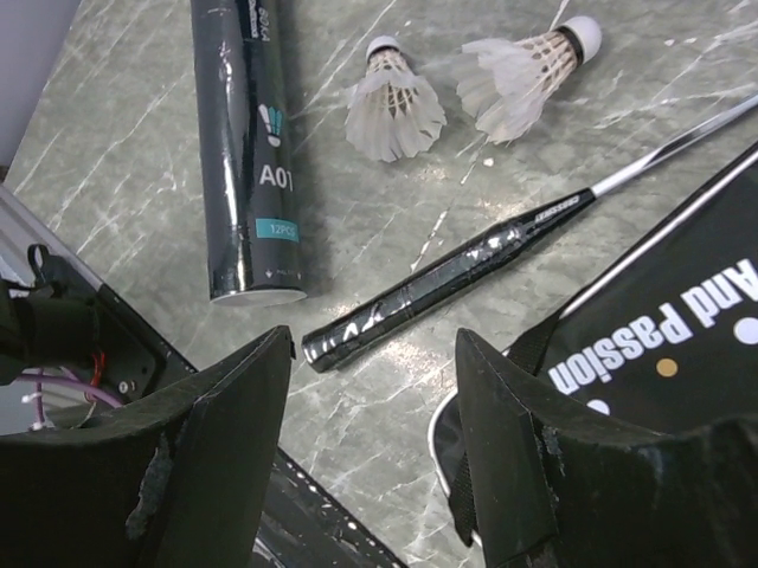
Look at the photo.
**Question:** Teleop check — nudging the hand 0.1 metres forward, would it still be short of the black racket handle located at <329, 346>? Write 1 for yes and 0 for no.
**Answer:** 0

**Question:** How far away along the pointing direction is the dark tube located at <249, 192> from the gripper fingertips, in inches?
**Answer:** 6.5 inches more.

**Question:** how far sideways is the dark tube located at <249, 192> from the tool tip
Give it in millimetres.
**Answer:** It's 90 millimetres to the left.

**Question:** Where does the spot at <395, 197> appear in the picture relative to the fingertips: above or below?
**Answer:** The spot at <395, 197> appears above the fingertips in the picture.

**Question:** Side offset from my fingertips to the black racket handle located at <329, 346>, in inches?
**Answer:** Roughly 1.3 inches to the left.

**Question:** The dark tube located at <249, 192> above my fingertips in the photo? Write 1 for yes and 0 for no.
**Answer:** 1.

